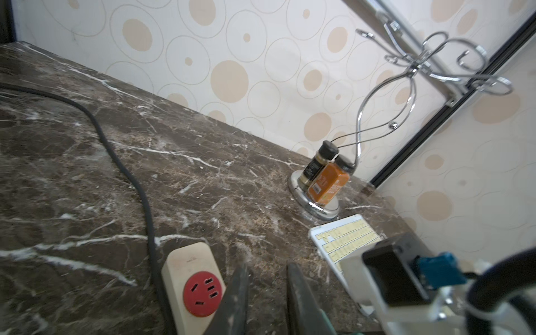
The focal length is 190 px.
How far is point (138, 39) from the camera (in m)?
0.429
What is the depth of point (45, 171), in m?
0.215
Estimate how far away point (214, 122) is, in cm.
51.7
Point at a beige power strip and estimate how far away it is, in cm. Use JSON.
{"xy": [190, 260], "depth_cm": 19.6}
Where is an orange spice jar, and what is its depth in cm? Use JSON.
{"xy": [334, 177], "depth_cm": 38.6}
